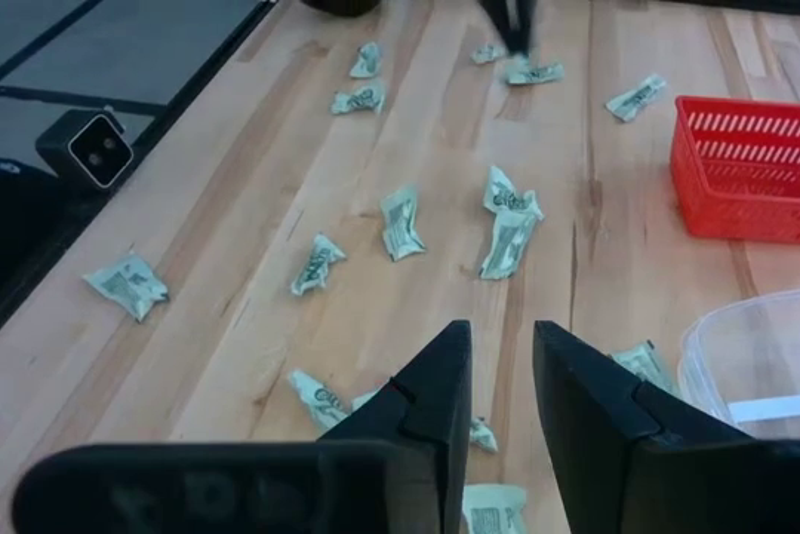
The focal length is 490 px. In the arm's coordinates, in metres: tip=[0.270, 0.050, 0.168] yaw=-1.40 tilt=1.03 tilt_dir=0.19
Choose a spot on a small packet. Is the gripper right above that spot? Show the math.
Small packet: at (129, 284)
Going straight down, the gripper lands at: (493, 514)
Offset right in the image ≈ -0.242 m
Offset up in the image ≈ 0.135 m
Image right, in the arm's axes = (cos(yaw), sin(yaw)) = (cos(-1.40), sin(-1.40)) = (0.170, -0.985)
Image up, in the arm's axes = (-sin(yaw), cos(yaw)) = (0.985, 0.170)
Move = offset right × image right + offset up × image up = -0.242 × (0.170, -0.985) + 0.135 × (0.985, 0.170) = (0.092, 0.261) m
Target = tip + move = (0.270, 0.050) + (0.092, 0.261) = (0.362, 0.311) m
Distance to move = √(0.092² + 0.261²) = 0.277 m
Lined up (within 0.02 m)? 0.277 ≥ 0.02, so no
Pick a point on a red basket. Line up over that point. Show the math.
Red basket: at (790, 175)
Going straight down, the gripper lands at: (493, 514)
Offset right in the image ≈ 0.263 m
Offset up in the image ≈ 0.263 m
Image right, in the arm's axes = (cos(yaw), sin(yaw)) = (cos(-1.40), sin(-1.40)) = (0.170, -0.985)
Image up, in the arm's axes = (-sin(yaw), cos(yaw)) = (0.985, 0.170)
Move = offset right × image right + offset up × image up = 0.263 × (0.170, -0.985) + 0.263 × (0.985, 0.170) = (0.304, -0.214) m
Target = tip + move = (0.270, 0.050) + (0.304, -0.214) = (0.574, -0.164) m
Distance to move = √(0.304² + (-0.214)²) = 0.372 m
Already lined up (within 0.02 m)? 0.372 ≥ 0.02, so no
